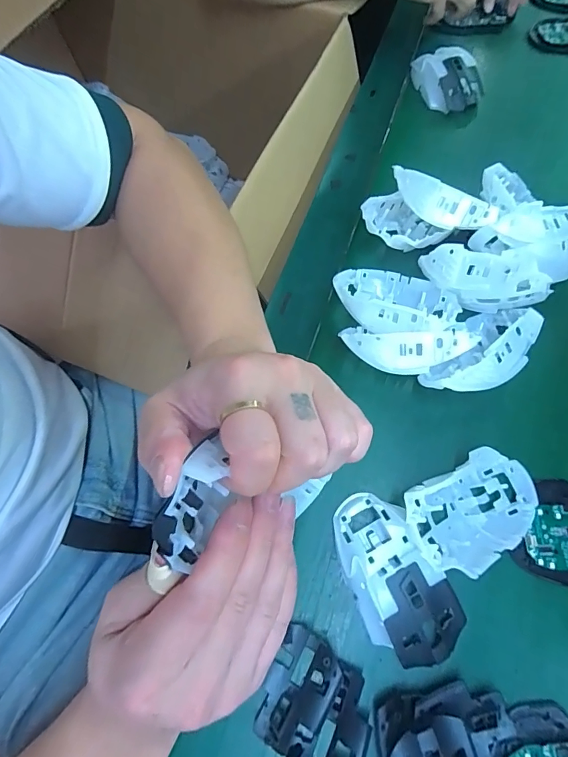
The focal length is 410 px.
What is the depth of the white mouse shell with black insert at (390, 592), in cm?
29.9
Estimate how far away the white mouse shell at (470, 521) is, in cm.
31.2
